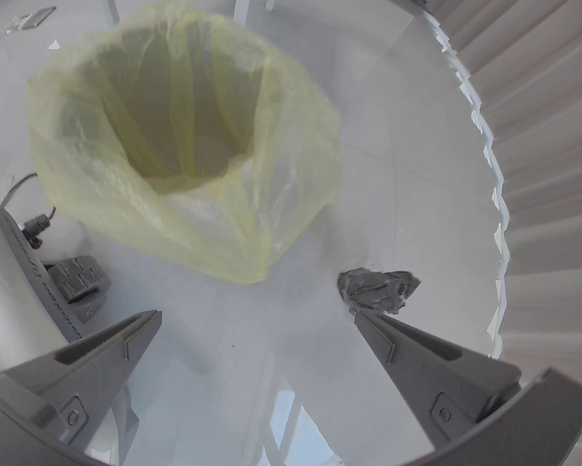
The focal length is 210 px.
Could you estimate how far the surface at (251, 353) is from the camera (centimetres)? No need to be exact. It's about 37 cm away.
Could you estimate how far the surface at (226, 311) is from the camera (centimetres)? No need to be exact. Looks like 36 cm.
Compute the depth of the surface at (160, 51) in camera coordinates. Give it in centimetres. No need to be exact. Approximately 15 cm.
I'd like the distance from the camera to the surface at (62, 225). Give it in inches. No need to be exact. The camera is 10 in from the surface at (62, 225).
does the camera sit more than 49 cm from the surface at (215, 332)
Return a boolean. False
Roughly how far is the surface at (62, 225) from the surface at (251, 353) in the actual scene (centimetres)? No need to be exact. Somewhere around 45 cm.
